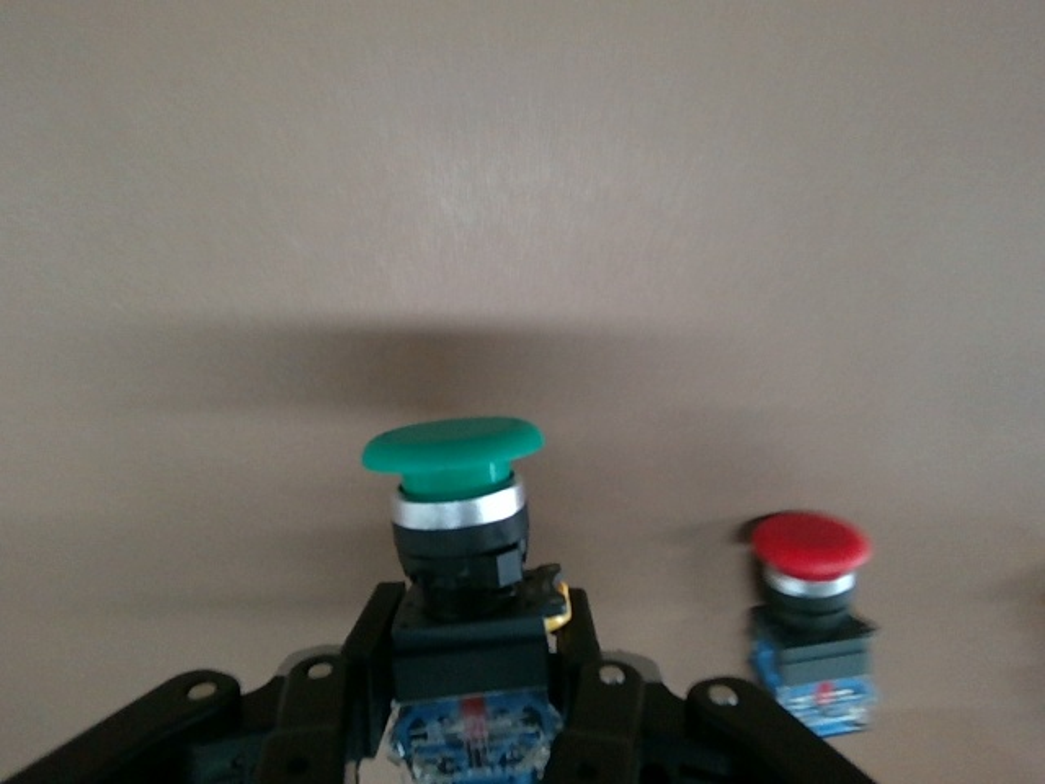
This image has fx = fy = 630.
Question: What's the real length of the green-capped button seen at <453, 449>, longest dimension?
Answer: 3.8 centimetres

Question: Compute the depth of the green-capped button seen at <453, 449> in camera coordinates.
Answer: 13.3 centimetres

Question: how far is it the green-capped button seen at <453, 449> to the red-capped button seen at <809, 572>
Answer: 15.1 centimetres

